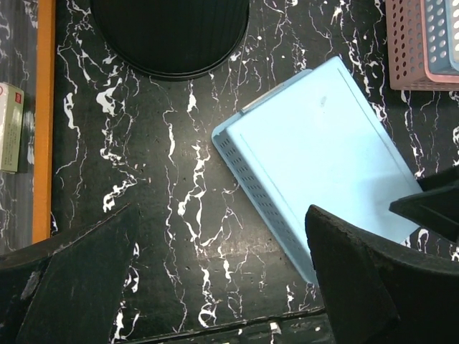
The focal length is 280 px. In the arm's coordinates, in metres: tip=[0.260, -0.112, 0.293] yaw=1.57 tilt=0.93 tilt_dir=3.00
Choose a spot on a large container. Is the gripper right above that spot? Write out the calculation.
Large container: at (174, 39)
Going straight down, the gripper lands at: (191, 194)
Offset right in the picture: about -0.028 m
Offset up in the picture: about 0.186 m
Picture right, in the arm's axes = (cos(yaw), sin(yaw)) = (cos(1.57), sin(1.57)) = (0.001, 1.000)
Picture up, in the arm's axes = (-sin(yaw), cos(yaw)) = (-1.000, 0.001)
Move = offset right * picture right + offset up * picture up = -0.028 * (0.001, 1.000) + 0.186 * (-1.000, 0.001) = (-0.186, -0.028) m
Goal = tip + move = (0.260, -0.112) + (-0.186, -0.028) = (0.074, -0.140) m
Distance to move = sqrt((-0.186)^2 + (-0.028)^2) = 0.188 m
Lined up (within 0.02 m)? 0.188 >= 0.02, so no
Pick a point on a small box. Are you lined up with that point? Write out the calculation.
Small box: at (11, 96)
Going straight down, the gripper lands at: (191, 194)
Offset right in the picture: about -0.235 m
Offset up in the picture: about 0.128 m
Picture right, in the arm's axes = (cos(yaw), sin(yaw)) = (cos(1.57), sin(1.57)) = (0.001, 1.000)
Picture up, in the arm's axes = (-sin(yaw), cos(yaw)) = (-1.000, 0.001)
Move = offset right * picture right + offset up * picture up = -0.235 * (0.001, 1.000) + 0.128 * (-1.000, 0.001) = (-0.128, -0.235) m
Goal = tip + move = (0.260, -0.112) + (-0.128, -0.235) = (0.132, -0.347) m
Distance to move = sqrt((-0.128)^2 + (-0.235)^2) = 0.268 m
Lined up (within 0.02 m)? 0.268 >= 0.02, so no
